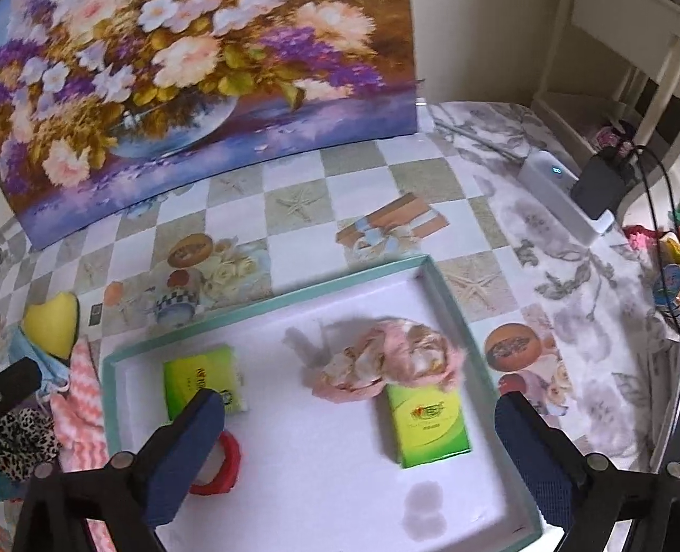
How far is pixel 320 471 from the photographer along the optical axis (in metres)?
0.196

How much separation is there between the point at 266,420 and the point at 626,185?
36.0 cm

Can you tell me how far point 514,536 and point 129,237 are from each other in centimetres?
47.3

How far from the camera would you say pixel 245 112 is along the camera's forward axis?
1.023 ft

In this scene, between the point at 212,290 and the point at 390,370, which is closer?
the point at 390,370

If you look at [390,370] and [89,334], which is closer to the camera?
[390,370]

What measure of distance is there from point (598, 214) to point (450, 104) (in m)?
0.257

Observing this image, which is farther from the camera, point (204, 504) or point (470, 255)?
point (470, 255)

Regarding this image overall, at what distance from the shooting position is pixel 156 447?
69 mm

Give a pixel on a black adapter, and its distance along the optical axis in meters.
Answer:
[600, 183], 0.222 meters

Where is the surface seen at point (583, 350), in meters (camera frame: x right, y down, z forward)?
(0.210, 0.062, 0.218)

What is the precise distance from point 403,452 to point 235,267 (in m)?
0.209

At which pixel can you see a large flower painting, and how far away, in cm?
[192, 77], 27.1 cm

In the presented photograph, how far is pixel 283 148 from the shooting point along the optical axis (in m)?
0.349

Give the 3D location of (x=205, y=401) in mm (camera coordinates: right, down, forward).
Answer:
(-44, 40, 94)

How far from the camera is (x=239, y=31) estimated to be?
248 mm

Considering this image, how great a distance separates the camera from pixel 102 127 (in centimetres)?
27.5

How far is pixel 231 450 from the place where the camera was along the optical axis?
0.195 m

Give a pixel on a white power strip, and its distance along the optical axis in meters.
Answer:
(558,193), 0.274 meters

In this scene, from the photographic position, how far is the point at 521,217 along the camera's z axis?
28.9cm
